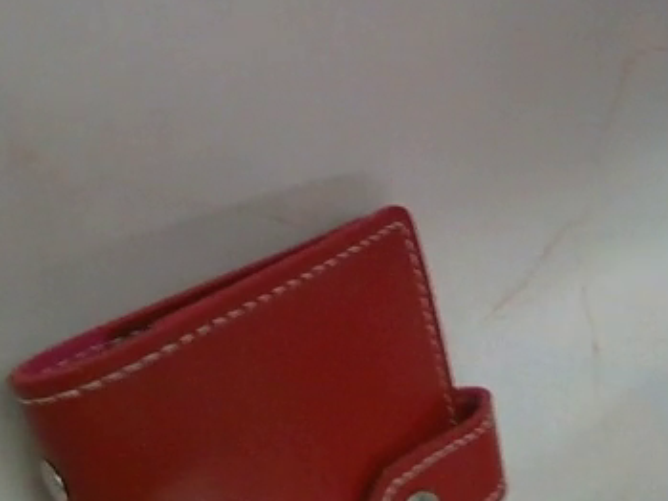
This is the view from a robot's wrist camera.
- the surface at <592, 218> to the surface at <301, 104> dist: 9.7 cm
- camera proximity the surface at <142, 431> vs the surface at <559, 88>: the surface at <142, 431>
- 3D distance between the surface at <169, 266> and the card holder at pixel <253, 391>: 2.5 cm
